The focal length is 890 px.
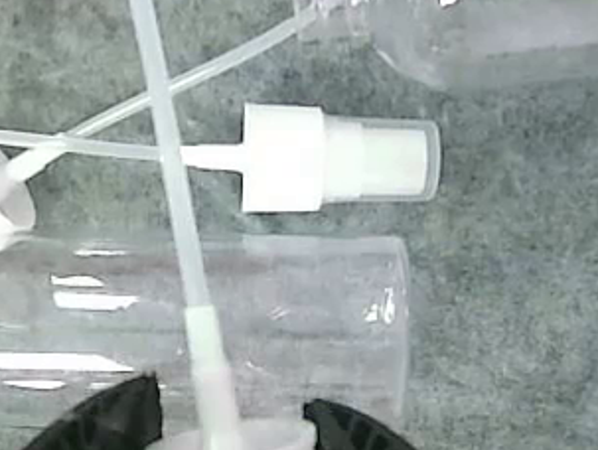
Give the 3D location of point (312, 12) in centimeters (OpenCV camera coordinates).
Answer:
(0.3, -4.6, 19.8)

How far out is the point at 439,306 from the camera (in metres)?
0.202

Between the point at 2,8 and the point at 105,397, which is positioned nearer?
the point at 105,397

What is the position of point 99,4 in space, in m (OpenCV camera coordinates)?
(-0.044, -0.049, 0.200)

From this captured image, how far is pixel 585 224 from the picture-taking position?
0.199 metres

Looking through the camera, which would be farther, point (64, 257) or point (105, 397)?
point (64, 257)

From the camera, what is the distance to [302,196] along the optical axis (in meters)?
0.189

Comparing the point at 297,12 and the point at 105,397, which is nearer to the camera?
the point at 105,397

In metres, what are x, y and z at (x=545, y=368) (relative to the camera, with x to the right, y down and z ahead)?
(0.056, 0.033, 0.202)

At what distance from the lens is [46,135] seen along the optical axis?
0.665ft

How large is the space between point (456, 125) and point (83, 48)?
0.085 m

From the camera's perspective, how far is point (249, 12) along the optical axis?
0.653 ft

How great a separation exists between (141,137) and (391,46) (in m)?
0.059

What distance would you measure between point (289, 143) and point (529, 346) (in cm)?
7.2

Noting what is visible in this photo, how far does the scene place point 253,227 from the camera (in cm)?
20.2

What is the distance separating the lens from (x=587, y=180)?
19.8cm

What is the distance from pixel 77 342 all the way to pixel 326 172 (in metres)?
0.072

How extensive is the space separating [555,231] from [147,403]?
108mm

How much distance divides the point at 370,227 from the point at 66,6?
84mm

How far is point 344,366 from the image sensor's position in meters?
0.204

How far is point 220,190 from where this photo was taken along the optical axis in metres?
0.202
